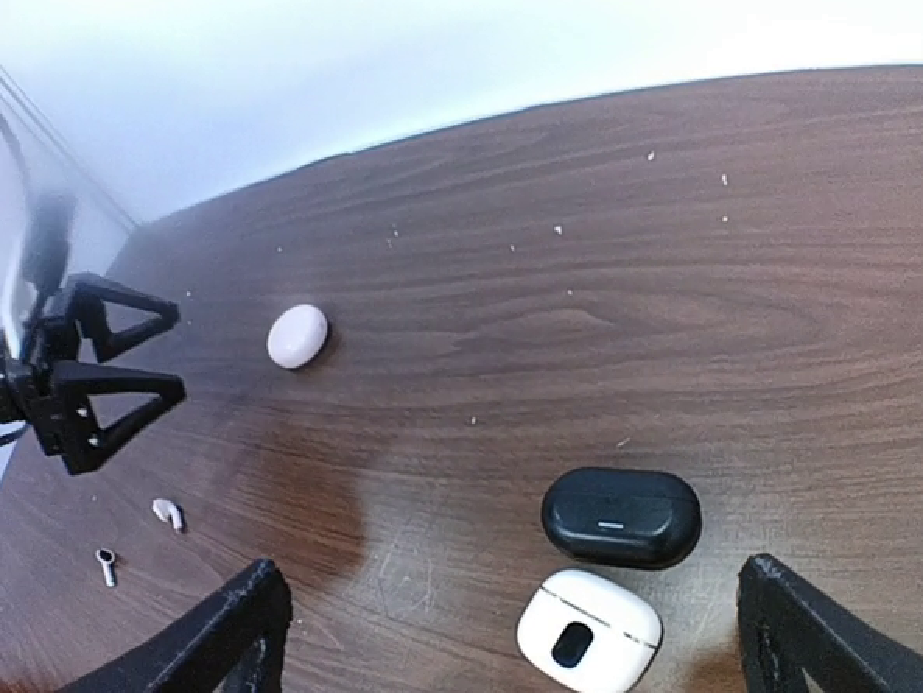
the charging case at (x=586, y=631) approach depth from the gripper tips (mm): 47
the charging case at (x=586, y=631) sideways correction (mm): right by 28
Aim at the charging case at (x=586, y=631) image vertical direction: down
